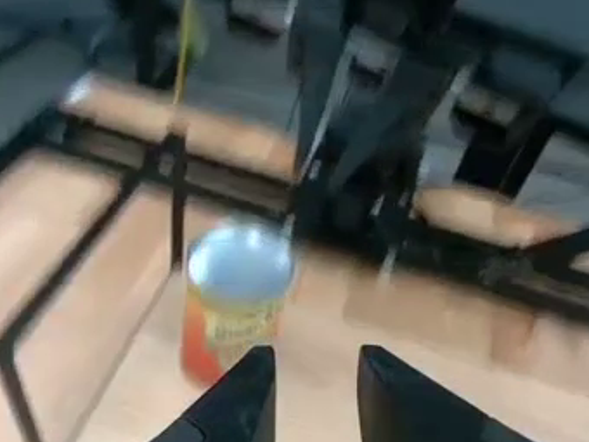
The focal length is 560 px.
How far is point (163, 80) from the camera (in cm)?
214.3
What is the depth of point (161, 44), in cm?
222.7
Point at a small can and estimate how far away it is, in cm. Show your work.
Pixel: (239, 257)
Edge pixels: (185, 301), (281, 307)
Size in the image = √((281 − 185)² + (307 − 301)²) = 96 px
Real size ≈ 5.9 cm
Distance from the camera = focal length × real size ÷ size in the image = 560 × 5.9 ÷ 96 = 34.4 cm
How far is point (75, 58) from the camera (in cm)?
248.8
